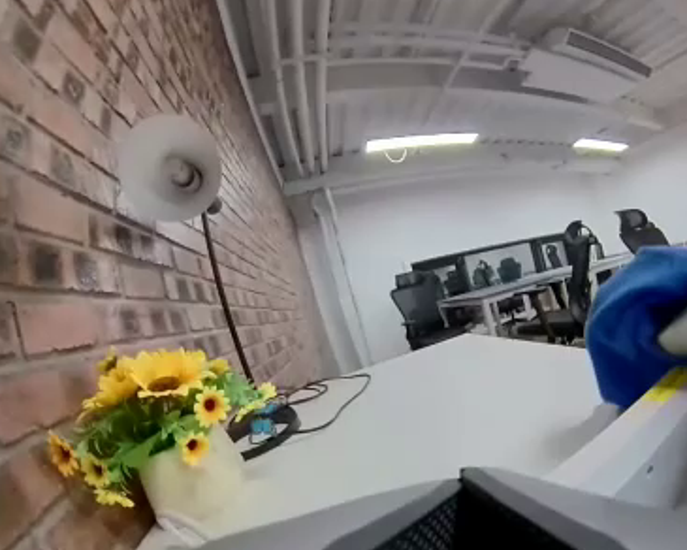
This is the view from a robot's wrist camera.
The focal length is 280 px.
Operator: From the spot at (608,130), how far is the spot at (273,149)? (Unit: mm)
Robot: 4652 millimeters
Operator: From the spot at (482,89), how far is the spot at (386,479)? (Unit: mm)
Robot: 3292 millimeters
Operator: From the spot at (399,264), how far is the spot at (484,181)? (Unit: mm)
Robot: 1922 millimeters
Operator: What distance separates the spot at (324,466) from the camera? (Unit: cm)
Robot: 27 centimeters
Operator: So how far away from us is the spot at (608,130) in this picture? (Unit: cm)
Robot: 301 centimeters
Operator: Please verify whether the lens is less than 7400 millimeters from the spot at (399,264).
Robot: yes
